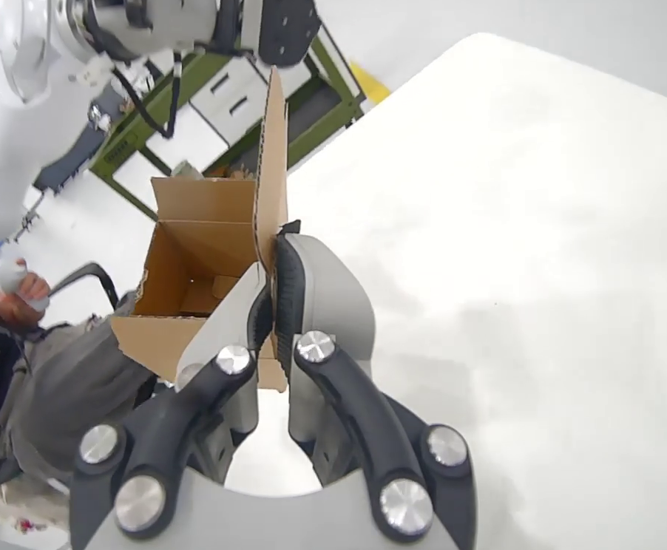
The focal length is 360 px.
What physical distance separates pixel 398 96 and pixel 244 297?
0.452 meters

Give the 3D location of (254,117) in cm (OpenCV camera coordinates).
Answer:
(-31.7, -64.4, 135.8)

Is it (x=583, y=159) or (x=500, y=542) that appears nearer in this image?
(x=500, y=542)

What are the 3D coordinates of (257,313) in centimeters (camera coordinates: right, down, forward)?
(-2.2, 1.1, 10.3)

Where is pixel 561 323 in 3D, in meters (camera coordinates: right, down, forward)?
(0.155, 0.032, 0.251)

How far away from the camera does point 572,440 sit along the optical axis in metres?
0.215

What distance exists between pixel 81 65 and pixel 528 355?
1.317 feet

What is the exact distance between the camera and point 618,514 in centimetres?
18.8

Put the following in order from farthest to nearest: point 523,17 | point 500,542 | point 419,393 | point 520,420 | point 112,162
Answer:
point 523,17 → point 112,162 → point 419,393 → point 520,420 → point 500,542

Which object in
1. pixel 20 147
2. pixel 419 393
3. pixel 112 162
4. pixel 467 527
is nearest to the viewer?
pixel 467 527

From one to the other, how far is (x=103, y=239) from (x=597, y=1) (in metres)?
2.876

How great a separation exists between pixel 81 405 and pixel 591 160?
667mm

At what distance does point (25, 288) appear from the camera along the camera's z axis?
70.9 cm

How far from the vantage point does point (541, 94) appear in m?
0.341

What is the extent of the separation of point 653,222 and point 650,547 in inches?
7.77

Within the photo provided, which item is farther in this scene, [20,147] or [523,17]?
[523,17]

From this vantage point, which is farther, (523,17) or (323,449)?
(523,17)

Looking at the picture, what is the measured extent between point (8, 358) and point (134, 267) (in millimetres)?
1307

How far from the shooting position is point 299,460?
0.302 meters

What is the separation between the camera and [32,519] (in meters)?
0.728

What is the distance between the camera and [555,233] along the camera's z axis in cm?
28.0

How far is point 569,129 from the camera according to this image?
31.1 cm

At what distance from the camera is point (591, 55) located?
3.108 ft
